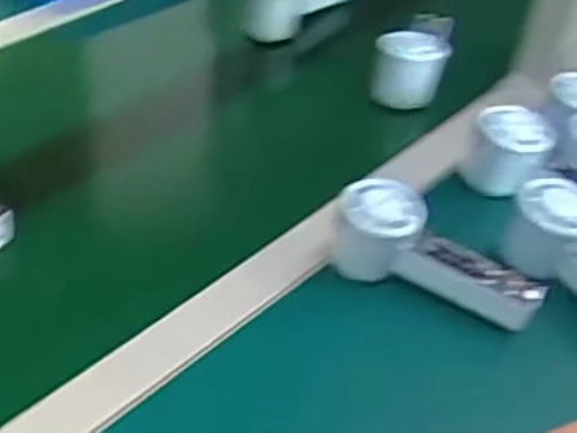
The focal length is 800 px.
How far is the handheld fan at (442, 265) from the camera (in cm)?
61.5
